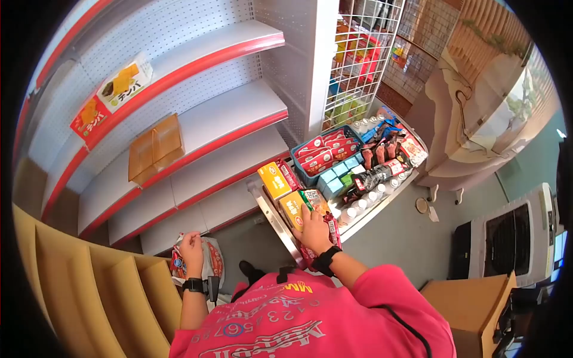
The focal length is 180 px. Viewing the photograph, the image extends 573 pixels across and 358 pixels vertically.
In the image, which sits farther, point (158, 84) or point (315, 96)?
point (315, 96)

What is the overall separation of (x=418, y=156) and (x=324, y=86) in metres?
0.500

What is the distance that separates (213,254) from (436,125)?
6.837 feet

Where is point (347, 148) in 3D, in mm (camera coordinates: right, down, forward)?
(225, -144, 713)

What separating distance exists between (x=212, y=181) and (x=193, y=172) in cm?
13.4

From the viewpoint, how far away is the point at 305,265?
530 mm

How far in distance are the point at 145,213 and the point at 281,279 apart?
3.108 feet

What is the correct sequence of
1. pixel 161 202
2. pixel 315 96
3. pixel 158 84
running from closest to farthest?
pixel 158 84, pixel 315 96, pixel 161 202

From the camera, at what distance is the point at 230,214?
1.200m

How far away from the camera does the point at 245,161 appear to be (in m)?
1.075

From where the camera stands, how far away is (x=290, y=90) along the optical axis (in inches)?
32.10

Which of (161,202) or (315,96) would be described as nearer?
(315,96)

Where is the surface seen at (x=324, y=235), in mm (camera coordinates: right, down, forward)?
(87, 142, 483)

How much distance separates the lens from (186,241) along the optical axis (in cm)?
39.5

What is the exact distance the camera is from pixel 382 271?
31.8cm

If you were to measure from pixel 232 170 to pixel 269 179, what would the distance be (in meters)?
0.571

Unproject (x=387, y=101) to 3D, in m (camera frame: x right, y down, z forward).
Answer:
(1.061, -0.918, 1.704)

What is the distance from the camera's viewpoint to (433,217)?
4.252 ft

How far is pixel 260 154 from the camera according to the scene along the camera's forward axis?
1.083 m

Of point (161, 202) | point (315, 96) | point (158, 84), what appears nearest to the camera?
point (158, 84)

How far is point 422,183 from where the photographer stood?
1.305m

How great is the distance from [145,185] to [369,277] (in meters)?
0.821

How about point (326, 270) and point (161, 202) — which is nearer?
point (326, 270)
